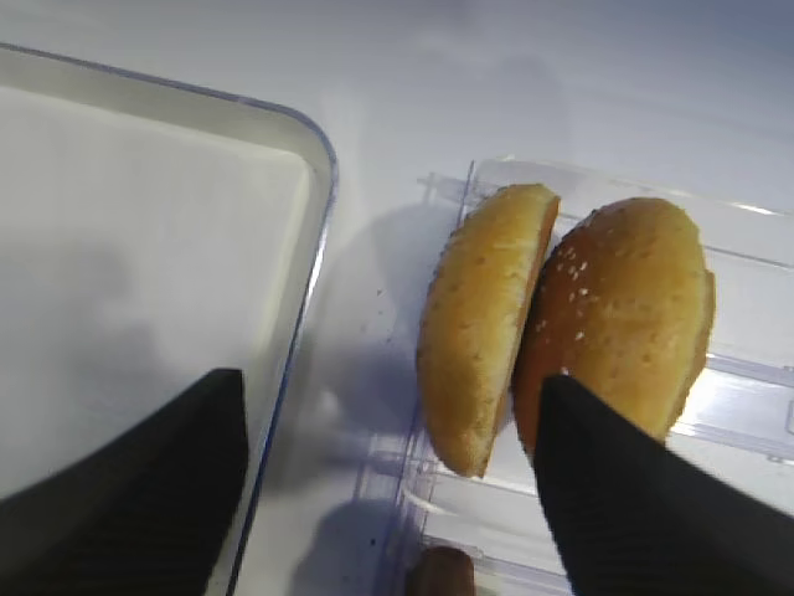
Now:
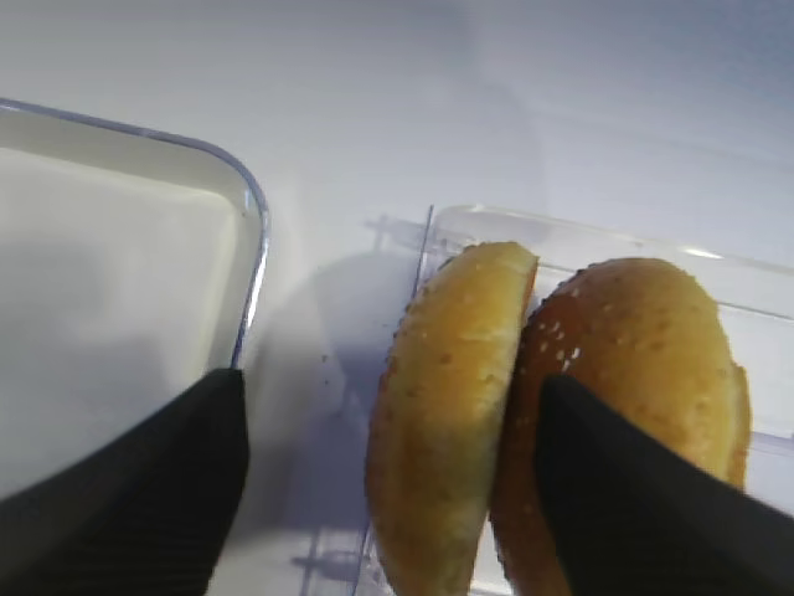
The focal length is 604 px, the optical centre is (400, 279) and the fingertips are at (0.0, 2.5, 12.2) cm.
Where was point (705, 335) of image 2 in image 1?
[685, 248]
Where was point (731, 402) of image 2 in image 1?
[701, 297]
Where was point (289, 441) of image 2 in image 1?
[350, 363]
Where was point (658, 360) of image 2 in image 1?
[645, 265]
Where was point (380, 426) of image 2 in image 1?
[428, 317]
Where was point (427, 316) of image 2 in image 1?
[466, 235]
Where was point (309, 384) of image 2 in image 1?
[366, 314]
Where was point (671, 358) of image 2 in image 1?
[656, 264]
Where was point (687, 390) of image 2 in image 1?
[665, 287]
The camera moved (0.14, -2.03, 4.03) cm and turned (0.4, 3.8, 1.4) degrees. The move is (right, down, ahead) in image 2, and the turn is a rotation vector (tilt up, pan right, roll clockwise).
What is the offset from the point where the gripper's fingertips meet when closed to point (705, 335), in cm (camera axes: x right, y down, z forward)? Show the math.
In image 1: (685, 248)
Lens distortion: small
Corrected for the turn = (685, 248) rotated by (-0.4, -3.8, -1.4) degrees = (637, 247)
Parallax in y = 247 - 335 = -88 px
Pixels from centre = 247 - 279 = -32 px
Depth = (focal length * move down - pixels from centre * move ahead) / parallax = (604 * (-2.03) - (-32) * 4.03) / (-88) = (-1226.12 - (-128.96)) / (-88) = -1097.16 / (-88) = 12.5 cm
Right of the camera = (x - centre x) * depth / focal length = (705 - 400) * 12.5 / 604 = 6.3 cm
Down from the camera = (y - centre y) * depth / focal length = (335 - 279) * 12.5 / 604 = 1.2 cm
Offset = (right, down, depth) - fingertips = (6.3, 1.2, 12.5) - (0.0, 2.5, 12.2) = (6.3, -1.3, 0.3) cm
Between the fingers? no
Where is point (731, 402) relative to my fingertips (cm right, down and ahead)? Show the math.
In image 1: (701, 297)
Lens distortion: small
Corrected for the turn = (701, 297) rotated by (-0.4, -3.8, -1.4) degrees = (653, 294)
Parallax in y = 294 - 402 = -108 px
Pixels from centre = 294 - 279 = 15 px
Depth = (focal length * move down - pixels from centre * move ahead) / parallax = (604 * (-2.03) - 15 * 4.03) / (-108) = (-1226.12 - 60.45) / (-108) = -1286.57 / (-108) = 11.9 cm
Right of the camera = (x - centre x) * depth / focal length = (731 - 400) * 11.9 / 604 = 6.5 cm
Down from the camera = (y - centre y) * depth / focal length = (402 - 279) * 11.9 / 604 = 2.4 cm
Offset = (right, down, depth) - fingertips = (6.5, 2.4, 11.9) - (0.0, 2.5, 12.2) = (6.5, -0.1, -0.3) cm
Between the fingers? no
